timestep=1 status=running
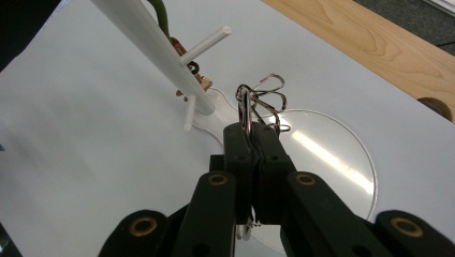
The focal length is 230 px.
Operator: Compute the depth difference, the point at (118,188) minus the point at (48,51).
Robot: -6.9 centimetres.
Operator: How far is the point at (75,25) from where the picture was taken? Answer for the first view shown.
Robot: 39.3 centimetres.
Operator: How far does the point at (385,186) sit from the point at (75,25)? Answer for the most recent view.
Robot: 51.7 centimetres.
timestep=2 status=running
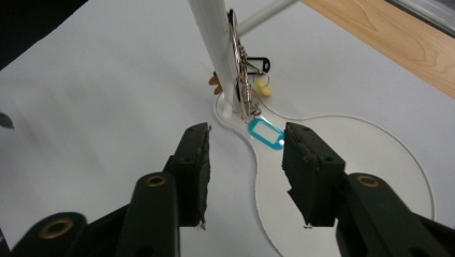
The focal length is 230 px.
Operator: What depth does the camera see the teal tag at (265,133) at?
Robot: 26.8 centimetres.
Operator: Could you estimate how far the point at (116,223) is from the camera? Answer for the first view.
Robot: 31.5 centimetres.
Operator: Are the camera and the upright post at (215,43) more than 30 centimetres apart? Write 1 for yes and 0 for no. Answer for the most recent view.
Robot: 0
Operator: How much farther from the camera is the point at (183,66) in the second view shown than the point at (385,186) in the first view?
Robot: 6.1 centimetres.
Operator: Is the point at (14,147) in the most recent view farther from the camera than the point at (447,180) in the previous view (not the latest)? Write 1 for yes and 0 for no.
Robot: 1
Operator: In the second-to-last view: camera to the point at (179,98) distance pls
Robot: 33.3 centimetres.
